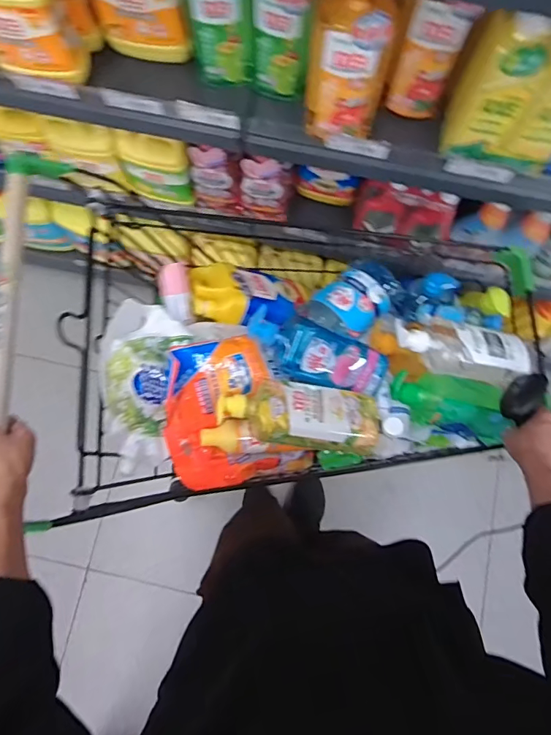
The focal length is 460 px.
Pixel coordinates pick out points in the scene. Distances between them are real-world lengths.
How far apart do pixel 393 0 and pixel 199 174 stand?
1.682ft

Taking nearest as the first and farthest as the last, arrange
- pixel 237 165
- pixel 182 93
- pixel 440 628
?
pixel 440 628 → pixel 182 93 → pixel 237 165

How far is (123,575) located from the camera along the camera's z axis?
1536 mm

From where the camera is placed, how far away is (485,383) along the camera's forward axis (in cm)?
80.1

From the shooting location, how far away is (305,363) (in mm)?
722

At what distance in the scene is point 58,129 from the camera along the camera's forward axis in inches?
38.37

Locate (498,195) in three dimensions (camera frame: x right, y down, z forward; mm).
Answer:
(402, -310, 826)

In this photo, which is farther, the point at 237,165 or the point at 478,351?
the point at 237,165

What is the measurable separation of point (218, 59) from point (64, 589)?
1.509 meters

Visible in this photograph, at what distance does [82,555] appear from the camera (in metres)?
1.481

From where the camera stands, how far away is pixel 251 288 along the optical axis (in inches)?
34.44

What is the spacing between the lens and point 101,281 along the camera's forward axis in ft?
2.348

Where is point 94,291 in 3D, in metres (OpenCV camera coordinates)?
(-0.276, -0.117, 0.701)

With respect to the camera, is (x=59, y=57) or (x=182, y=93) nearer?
(x=59, y=57)

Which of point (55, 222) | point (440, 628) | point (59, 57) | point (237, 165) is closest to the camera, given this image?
point (440, 628)

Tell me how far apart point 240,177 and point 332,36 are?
42.3 centimetres

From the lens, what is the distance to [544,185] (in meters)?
0.769

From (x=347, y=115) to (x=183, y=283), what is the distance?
1.297 ft

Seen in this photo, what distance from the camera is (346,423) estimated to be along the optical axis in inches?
27.45

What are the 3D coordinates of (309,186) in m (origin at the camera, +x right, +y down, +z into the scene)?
(0.082, -0.437, 1.109)

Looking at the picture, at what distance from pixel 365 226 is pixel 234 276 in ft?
1.277

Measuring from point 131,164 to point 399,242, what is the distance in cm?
61.6
